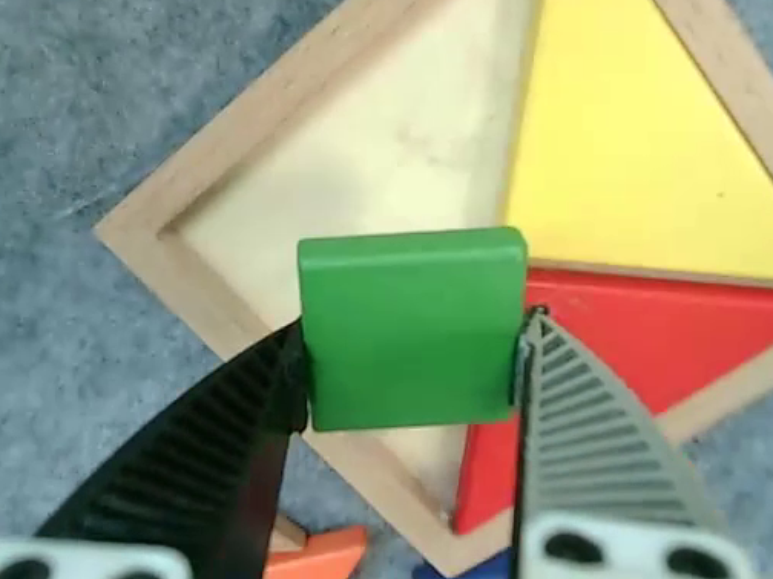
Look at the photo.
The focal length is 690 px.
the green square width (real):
3.7 centimetres
